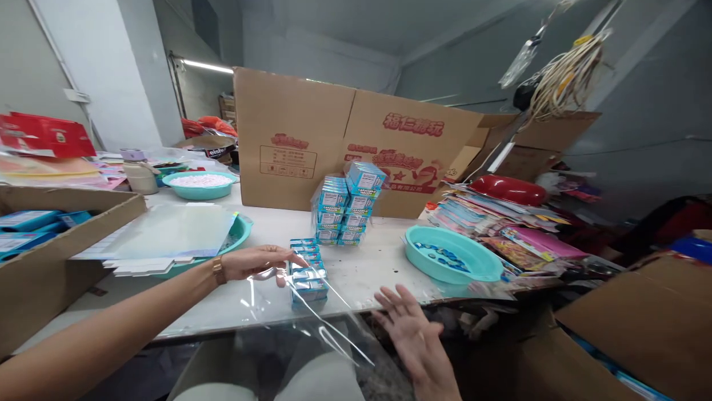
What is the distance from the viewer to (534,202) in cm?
86.4

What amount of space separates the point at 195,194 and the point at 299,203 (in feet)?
1.663

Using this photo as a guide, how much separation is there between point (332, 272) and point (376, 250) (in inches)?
8.92

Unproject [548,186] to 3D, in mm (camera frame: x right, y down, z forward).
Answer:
(2195, -217, 2379)

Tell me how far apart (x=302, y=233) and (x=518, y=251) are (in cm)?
84.3

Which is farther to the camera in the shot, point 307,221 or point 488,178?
point 488,178

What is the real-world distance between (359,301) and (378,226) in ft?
1.635

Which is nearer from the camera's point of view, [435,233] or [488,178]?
[435,233]

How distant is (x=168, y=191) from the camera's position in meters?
0.818

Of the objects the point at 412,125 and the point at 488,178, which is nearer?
the point at 412,125

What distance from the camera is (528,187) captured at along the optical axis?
849mm

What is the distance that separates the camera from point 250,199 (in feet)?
2.647

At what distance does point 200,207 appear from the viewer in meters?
0.555

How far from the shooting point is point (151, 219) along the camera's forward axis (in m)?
0.454

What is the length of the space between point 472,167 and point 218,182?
1591 millimetres

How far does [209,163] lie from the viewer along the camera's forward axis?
55.93 inches

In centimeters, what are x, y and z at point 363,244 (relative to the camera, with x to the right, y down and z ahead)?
(2.5, 23.5, 73.2)

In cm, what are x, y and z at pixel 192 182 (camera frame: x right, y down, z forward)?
(-89.1, -12.9, 85.8)

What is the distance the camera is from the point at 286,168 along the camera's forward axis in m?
0.764

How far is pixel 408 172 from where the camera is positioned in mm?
895

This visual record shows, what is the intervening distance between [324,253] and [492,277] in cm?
50.9
